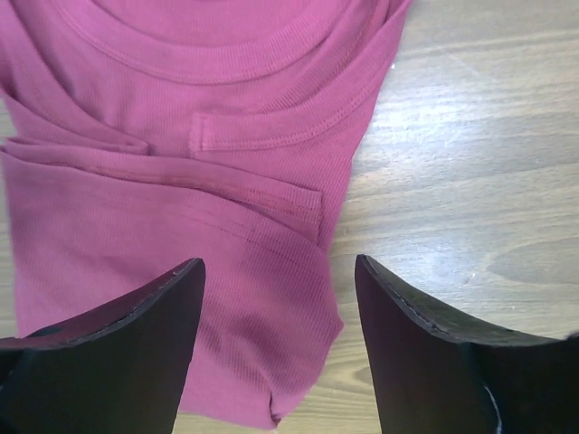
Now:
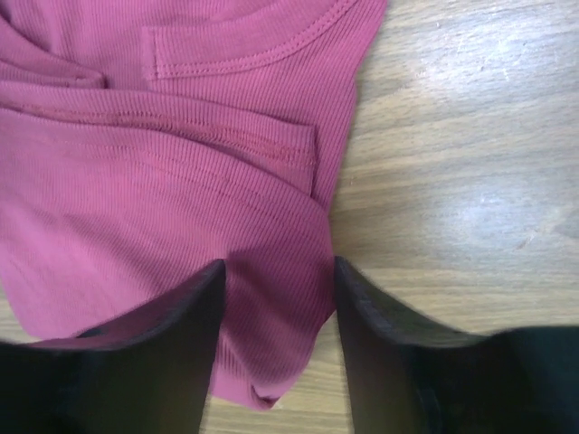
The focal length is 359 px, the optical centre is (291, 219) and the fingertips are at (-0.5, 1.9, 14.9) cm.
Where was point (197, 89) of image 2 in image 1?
[231, 160]
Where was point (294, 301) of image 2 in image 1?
[307, 325]
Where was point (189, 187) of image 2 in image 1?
[221, 235]
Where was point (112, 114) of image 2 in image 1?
[164, 175]
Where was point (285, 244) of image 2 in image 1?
[299, 281]
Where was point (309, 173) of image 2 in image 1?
[317, 226]
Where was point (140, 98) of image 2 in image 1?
[188, 164]
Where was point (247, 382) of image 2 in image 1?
[268, 397]
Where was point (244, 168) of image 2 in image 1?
[267, 221]
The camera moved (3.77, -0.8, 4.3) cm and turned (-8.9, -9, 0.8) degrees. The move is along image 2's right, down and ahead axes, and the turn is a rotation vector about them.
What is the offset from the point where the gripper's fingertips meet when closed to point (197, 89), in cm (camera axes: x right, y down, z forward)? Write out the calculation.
Same point in image 1: (231, 160)
Lens distortion: small
With the camera's turn undone = (231, 160) rotated by (8.9, 9, -0.8) degrees = (286, 102)
Shift in x = 286 − 197 = 89 px
Pixels from centre = 286 − 291 = -5 px
Depth = (focal length × move right − pixels from centre × move ahead) / shift = (359 × 3.77 − (-5) × 4.3) / 89 = (1353.43 − (-21.5)) / 89 = 1374.93 / 89 = 15.4 cm
Right of the camera = (x − centre x) × depth / focal length = (197 − 291) × 15.4 / 359 = -4.0 cm
Down from the camera = (y − centre y) × depth / focal length = (89 − 219) × 15.4 / 359 = -5.6 cm
Offset = (right, down, depth) − fingertips = (-4.0, -5.6, 15.4) − (-0.5, 1.9, 14.9) = (-3.5, -7.5, 0.5) cm
Between the fingers? no
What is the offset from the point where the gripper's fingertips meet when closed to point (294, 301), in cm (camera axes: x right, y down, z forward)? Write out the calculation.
Same point in image 1: (307, 325)
Lens distortion: small
With the camera's turn undone = (307, 325) rotated by (8.9, 9, -0.8) degrees = (364, 267)
Shift in x = 364 − 294 = 70 px
Pixels from centre = 364 − 291 = 73 px
Depth = (focal length × move right − pixels from centre × move ahead) / shift = (359 × 3.77 − 73 × 4.3) / 70 = (1353.43 − 313.9) / 70 = 1039.53 / 70 = 14.9 cm
Right of the camera = (x − centre x) × depth / focal length = (294 − 291) × 14.9 / 359 = 0.1 cm
Down from the camera = (y − centre y) × depth / focal length = (301 − 219) × 14.9 / 359 = 3.4 cm
Offset = (right, down, depth) − fingertips = (0.1, 3.4, 14.9) − (-0.5, 1.9, 14.9) = (0.6, 1.5, 0.0) cm
Between the fingers? yes
